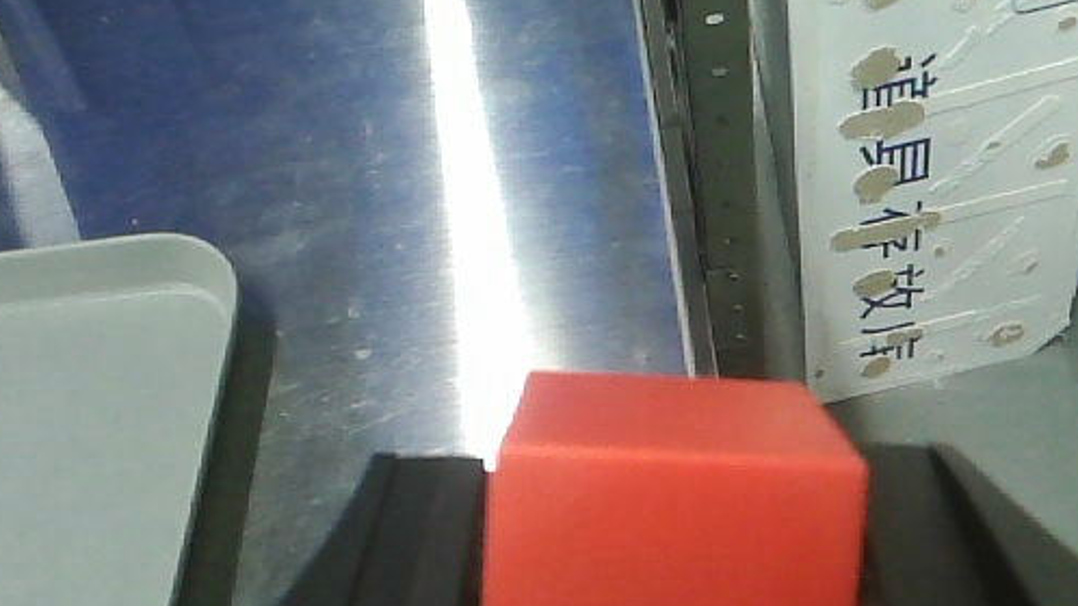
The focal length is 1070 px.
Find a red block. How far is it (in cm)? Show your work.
Location: (676, 518)
Opposite edges: (486, 578), (856, 590)
Size in pixels = sqrt((856 - 486)^2 + (590 - 578)^2) = 370 px
Real size ≈ 3.1 cm
Depth = focal length * real size / size in pixels = 1070 * 3.1 / 370 = 9.0 cm
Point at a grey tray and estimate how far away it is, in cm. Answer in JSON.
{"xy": [100, 343], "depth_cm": 33.0}
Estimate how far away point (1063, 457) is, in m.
1.110
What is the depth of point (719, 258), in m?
0.963
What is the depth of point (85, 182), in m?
0.385
